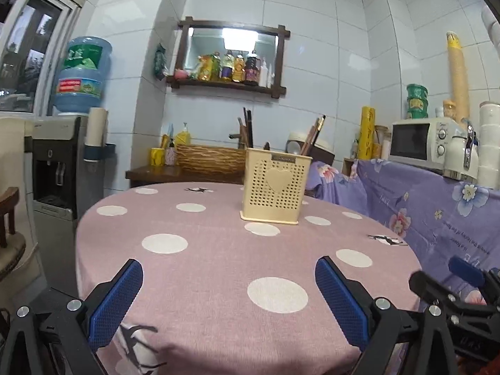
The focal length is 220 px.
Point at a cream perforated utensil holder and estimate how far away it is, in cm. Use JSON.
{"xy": [276, 176], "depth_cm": 44.0}
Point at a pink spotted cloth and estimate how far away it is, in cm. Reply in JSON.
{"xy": [194, 341], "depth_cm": 14.7}
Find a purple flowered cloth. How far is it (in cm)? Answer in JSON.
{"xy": [395, 197], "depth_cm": 76.7}
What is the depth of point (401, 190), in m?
0.731
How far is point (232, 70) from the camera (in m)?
1.169
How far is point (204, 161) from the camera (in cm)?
95.9
